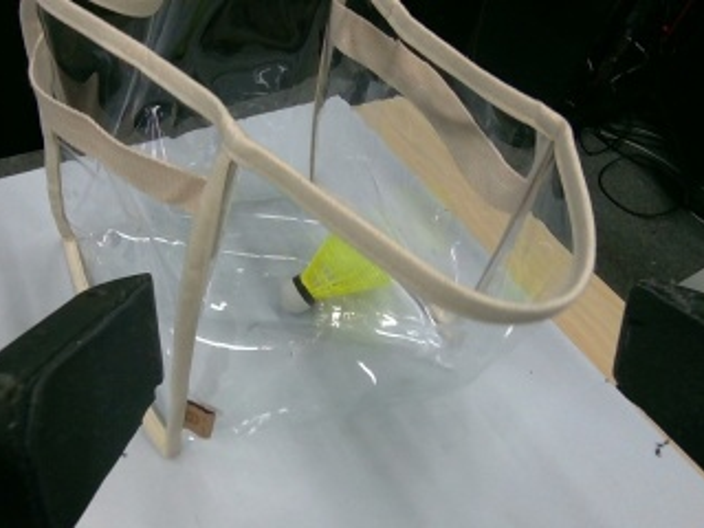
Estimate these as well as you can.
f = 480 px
The small brown tag at column 201, row 419 closer than 15 cm to the lens? Answer in JSON.
=> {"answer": false}
How much distance lies between the small brown tag at column 201, row 419 and the yellow shuttlecock at column 339, row 273, point to point? I need it in centimetres. No need to be exact. Answer in JSON.
=> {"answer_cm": 14}
I'd like the distance from the camera to the yellow shuttlecock at column 339, row 273. I need it in centimetres. No need to be exact. Answer in JSON.
=> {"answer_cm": 36}
How far does the spot at column 399, row 273 lie from the point of view of this shot? I need it in centimetres. No need to be exact. Answer in JSON.
=> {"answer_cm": 15}
